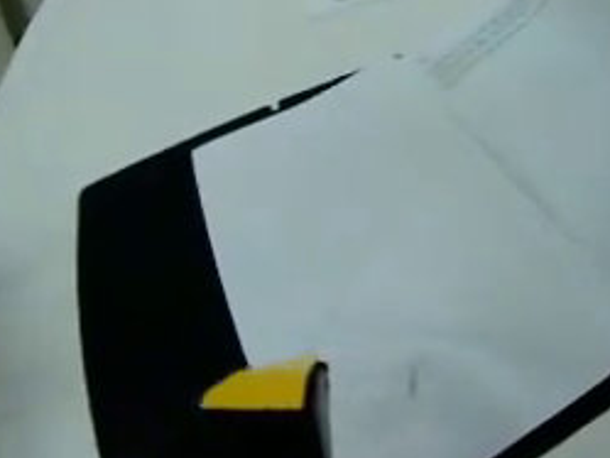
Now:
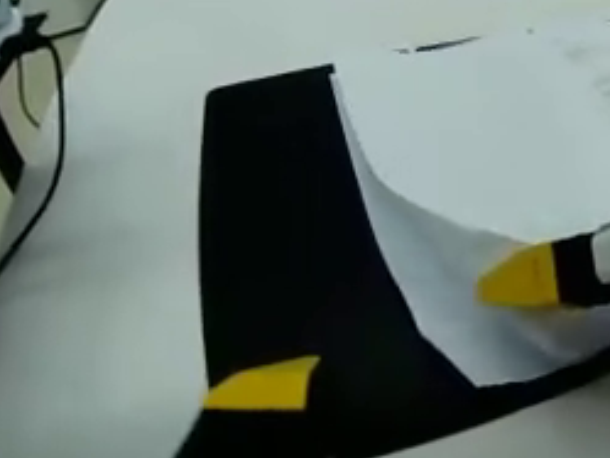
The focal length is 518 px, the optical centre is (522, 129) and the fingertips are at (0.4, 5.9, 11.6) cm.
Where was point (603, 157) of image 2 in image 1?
[472, 190]
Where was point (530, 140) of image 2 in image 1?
[394, 194]
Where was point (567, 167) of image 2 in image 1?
[428, 209]
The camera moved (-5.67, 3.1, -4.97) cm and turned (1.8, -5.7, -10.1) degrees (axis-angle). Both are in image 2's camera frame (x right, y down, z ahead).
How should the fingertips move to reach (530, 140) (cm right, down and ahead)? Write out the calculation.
Match in image 1: (394, 194)
Lens distortion: small
With the camera's turn undone = (394, 194) rotated by (-1.8, 5.7, 10.1) degrees = (436, 190)
Disparity in x = 436 − 530 = -94 px
Pixels from centre = 436 − 522 = -86 px
Depth = (focal length × move right − pixels from centre × move ahead) / disparity = (518 × (-5.67) − (-86) × (-4.97)) / (-94) = (-2937.06 − 427.42) / (-94) = -3364.48 / (-94) = 35.8 cm
Right of the camera = (x − centre x) × depth / focal length = (530 − 522) × 35.8 / 518 = 0.6 cm
Down from the camera = (y − centre y) × depth / focal length = (140 − 129) × 35.8 / 518 = 0.8 cm
Offset = (right, down, depth) − fingertips = (0.6, 0.8, 35.8) − (0.4, 5.9, 11.6) = (0.2, -5.1, 24.2) cm
Between the fingers? no
